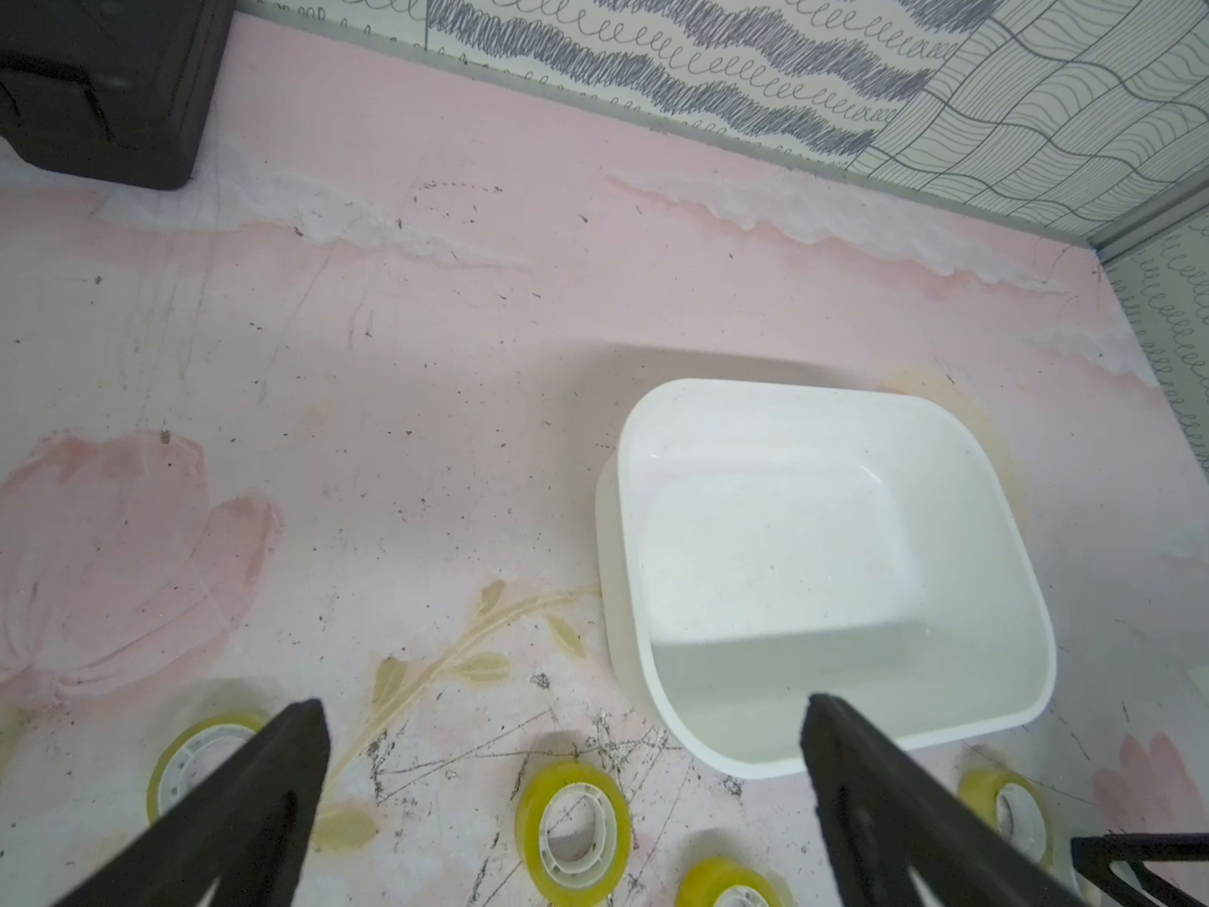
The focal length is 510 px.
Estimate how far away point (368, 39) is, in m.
0.375
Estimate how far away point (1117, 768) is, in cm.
33.7
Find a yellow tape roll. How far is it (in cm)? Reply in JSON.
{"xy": [556, 871], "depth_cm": 21.4}
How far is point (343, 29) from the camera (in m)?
0.373
